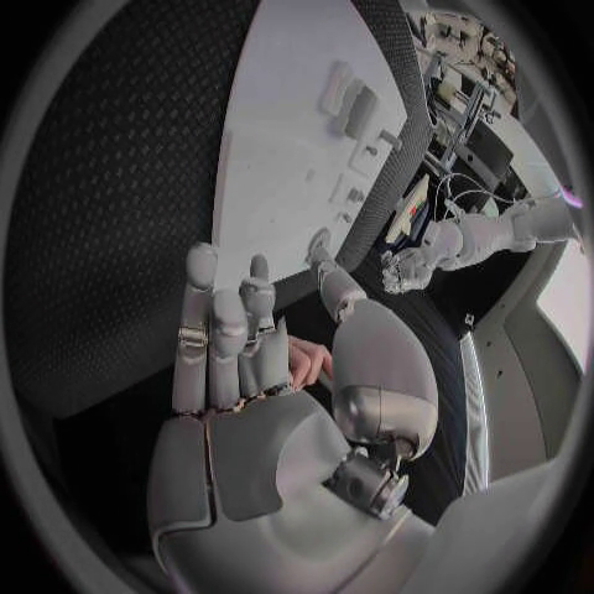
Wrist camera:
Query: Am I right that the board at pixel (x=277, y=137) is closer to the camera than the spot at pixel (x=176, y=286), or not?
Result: Yes
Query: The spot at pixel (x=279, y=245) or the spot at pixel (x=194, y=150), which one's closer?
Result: Closer: the spot at pixel (x=194, y=150)
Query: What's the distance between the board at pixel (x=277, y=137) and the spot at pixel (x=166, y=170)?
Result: Best guess: 11.8cm.
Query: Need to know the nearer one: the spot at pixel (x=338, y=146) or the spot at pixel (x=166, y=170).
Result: The spot at pixel (x=166, y=170), it seems.
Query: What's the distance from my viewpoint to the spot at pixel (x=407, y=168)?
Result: I'd say 43.5cm.
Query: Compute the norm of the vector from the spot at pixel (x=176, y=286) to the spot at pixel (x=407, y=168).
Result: Somewhere around 70.5cm.
